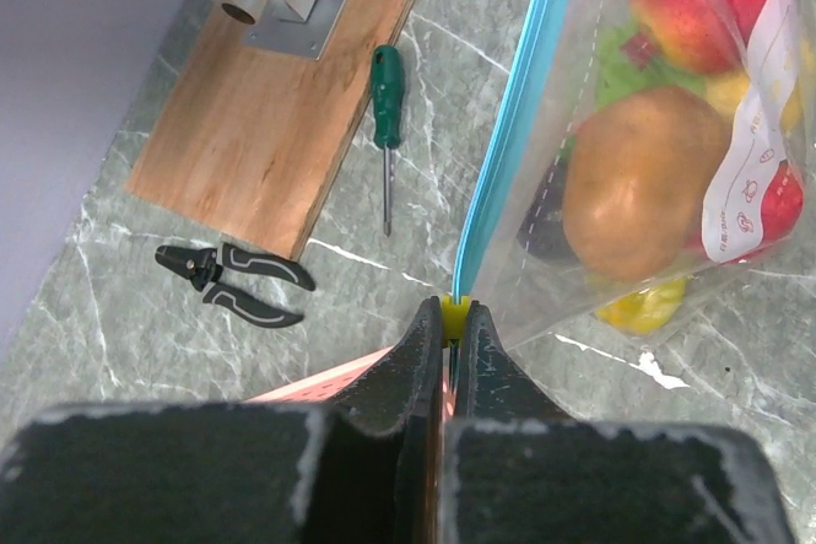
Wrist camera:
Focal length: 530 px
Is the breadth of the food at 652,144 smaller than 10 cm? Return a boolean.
true
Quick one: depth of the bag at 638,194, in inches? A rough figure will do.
8 in
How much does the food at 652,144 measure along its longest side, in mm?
84 mm
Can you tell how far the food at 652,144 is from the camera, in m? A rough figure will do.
0.22 m
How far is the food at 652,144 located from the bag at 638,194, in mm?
22 mm
